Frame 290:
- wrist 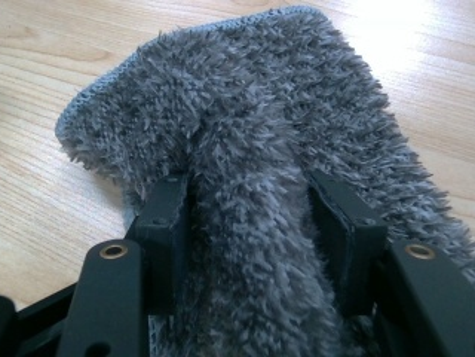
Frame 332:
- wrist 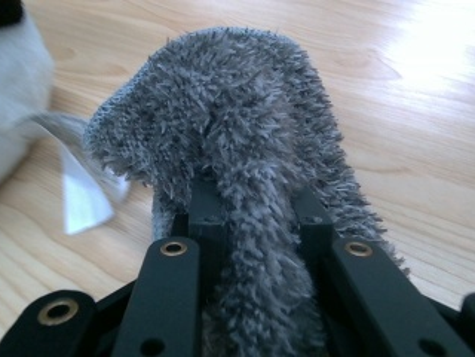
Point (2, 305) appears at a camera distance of 146mm.
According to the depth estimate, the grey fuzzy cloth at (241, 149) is 88mm from the camera.
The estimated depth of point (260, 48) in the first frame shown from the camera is 112mm.
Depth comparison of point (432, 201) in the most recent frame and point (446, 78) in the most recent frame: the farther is point (446, 78) in the most recent frame.
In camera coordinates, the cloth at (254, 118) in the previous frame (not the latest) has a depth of 91mm.
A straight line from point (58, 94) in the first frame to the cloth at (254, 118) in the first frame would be 105mm long.
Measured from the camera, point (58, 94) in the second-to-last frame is 145mm away.
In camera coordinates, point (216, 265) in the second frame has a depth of 77mm.
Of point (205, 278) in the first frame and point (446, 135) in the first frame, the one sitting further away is point (446, 135) in the first frame.
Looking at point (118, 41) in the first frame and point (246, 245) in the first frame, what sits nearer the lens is point (246, 245) in the first frame.
